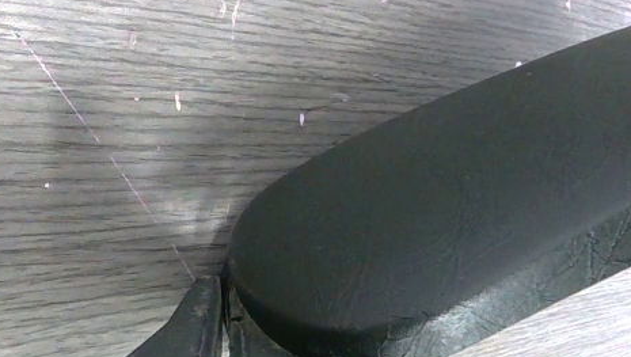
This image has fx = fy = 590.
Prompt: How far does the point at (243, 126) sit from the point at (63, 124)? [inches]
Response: 1.7in

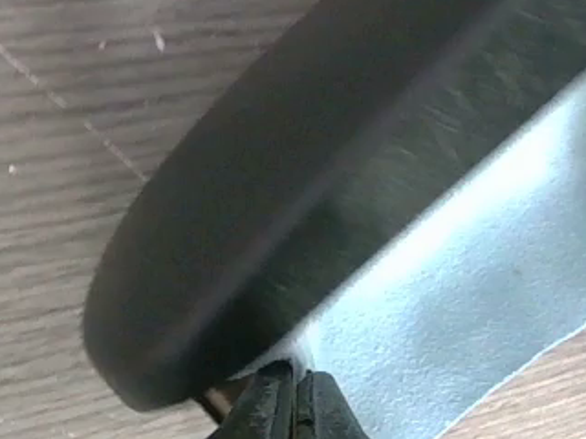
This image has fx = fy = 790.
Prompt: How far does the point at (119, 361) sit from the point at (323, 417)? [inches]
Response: 1.3in

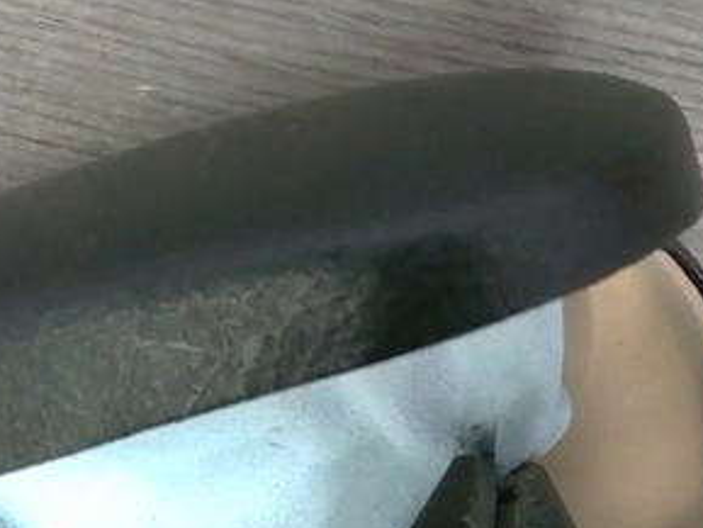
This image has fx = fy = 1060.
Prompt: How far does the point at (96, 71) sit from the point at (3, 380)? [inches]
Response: 2.6in

